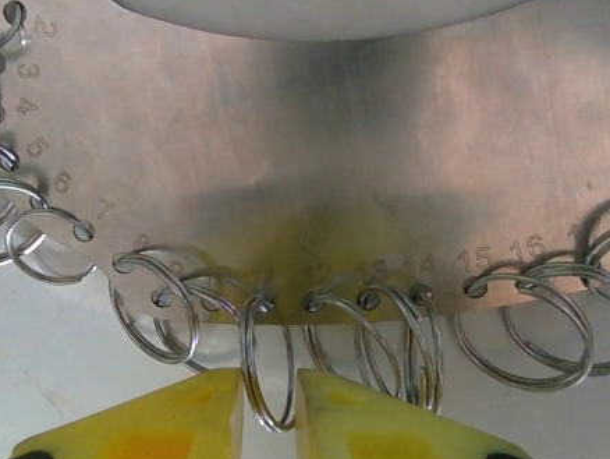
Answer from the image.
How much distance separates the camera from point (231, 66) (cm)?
9.4cm.
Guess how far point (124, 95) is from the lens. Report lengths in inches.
3.8in.
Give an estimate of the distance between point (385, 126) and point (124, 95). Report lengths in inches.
1.9in.
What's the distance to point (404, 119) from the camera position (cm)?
9.6cm.
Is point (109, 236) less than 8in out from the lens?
Yes.
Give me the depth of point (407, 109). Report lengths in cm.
9.6cm.
